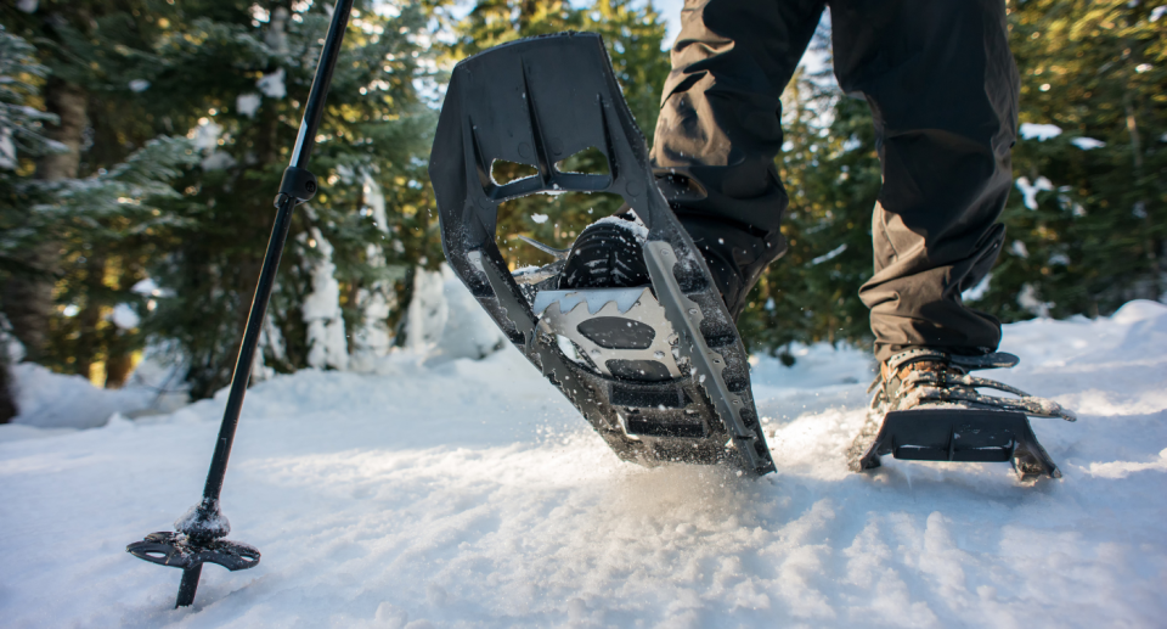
Q1. Please work out how wide the black snowshoe at x=597, y=288 is. Measure in centimeters. Round it.
A1. ~23 cm.

Q2. If I'm looking through this camera, how far away is the black snowshoe at x=597, y=288 (centimeters)? Round it.
A2. ~70 cm.

